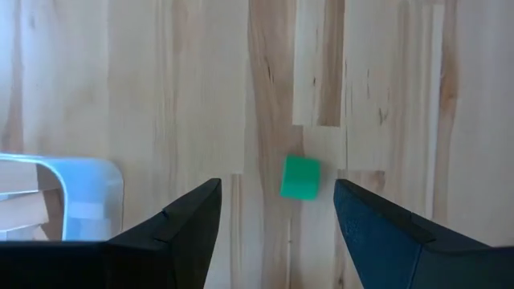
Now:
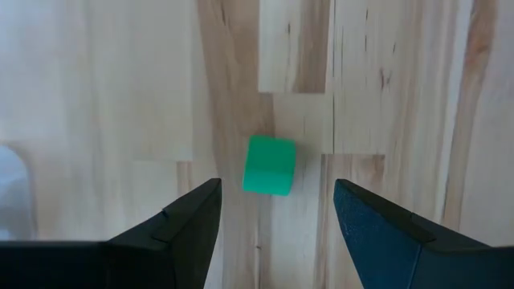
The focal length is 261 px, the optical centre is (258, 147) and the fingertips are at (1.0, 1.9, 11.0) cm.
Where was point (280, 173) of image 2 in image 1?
[308, 183]
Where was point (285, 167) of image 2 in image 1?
[311, 179]
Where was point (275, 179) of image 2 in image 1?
[304, 188]
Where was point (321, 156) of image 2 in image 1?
[338, 171]
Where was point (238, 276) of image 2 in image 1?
[274, 266]
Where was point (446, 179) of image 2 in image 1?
[432, 189]
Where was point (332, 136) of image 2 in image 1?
[346, 156]
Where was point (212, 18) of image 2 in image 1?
[261, 74]
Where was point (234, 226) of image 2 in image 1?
[272, 224]
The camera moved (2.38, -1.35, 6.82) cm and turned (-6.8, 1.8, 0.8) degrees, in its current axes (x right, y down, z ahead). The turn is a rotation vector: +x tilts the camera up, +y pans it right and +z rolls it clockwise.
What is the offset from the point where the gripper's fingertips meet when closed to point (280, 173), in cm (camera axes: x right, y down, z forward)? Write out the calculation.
Same point in image 1: (308, 183)
Lens distortion: small
Without the rotation = (308, 183) rotated by (6.8, -1.8, -0.8) degrees = (299, 151)
Parallax in y = 151 - 173 = -22 px
Pixels from centre = 151 - 147 = 4 px
Depth = (focal length · move down - pixels from centre · move ahead) / parallax = (261 · (-1.35) - 4 · 6.82) / (-22) = (-352.35 - 27.28) / (-22) = -379.63 / (-22) = 17.3 cm
Right of the camera = (x - centre x) · depth / focal length = (280 - 258) · 17.3 / 261 = 1.5 cm
Down from the camera = (y - centre y) · depth / focal length = (173 - 147) · 17.3 / 261 = 1.7 cm
Offset = (right, down, depth) - fingertips = (1.5, 1.7, 17.3) - (1.0, 1.9, 11.0) = (0.5, -0.2, 6.3) cm
Is that point where the fingertips would close? no
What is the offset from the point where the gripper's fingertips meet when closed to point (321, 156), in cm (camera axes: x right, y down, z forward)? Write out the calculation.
Same point in image 1: (338, 171)
Lens distortion: small
Without the rotation = (338, 171) rotated by (6.8, -1.8, -0.8) degrees = (329, 139)
Parallax in y = 139 - 156 = -17 px
Pixels from centre = 139 - 147 = -8 px
Depth = (focal length · move down - pixels from centre · move ahead) / parallax = (261 · (-1.35) - (-8) · 6.82) / (-17) = (-352.35 - (-54.56)) / (-17) = -297.79 / (-17) = 17.5 cm
Right of the camera = (x - centre x) · depth / focal length = (321 - 258) · 17.5 / 261 = 4.2 cm
Down from the camera = (y - centre y) · depth / focal length = (156 - 147) · 17.5 / 261 = 0.6 cm
Offset = (right, down, depth) - fingertips = (4.2, 0.6, 17.5) - (1.0, 1.9, 11.0) = (3.2, -1.3, 6.5) cm
Is that point where the fingertips would close? no
